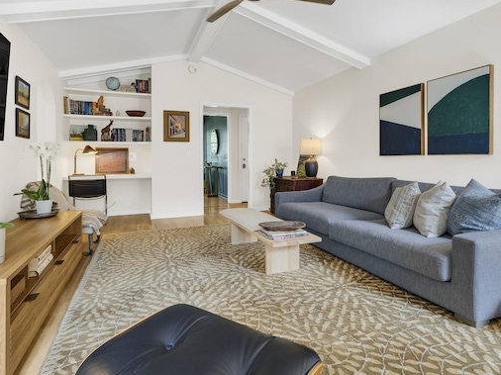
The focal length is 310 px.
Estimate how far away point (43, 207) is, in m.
2.635
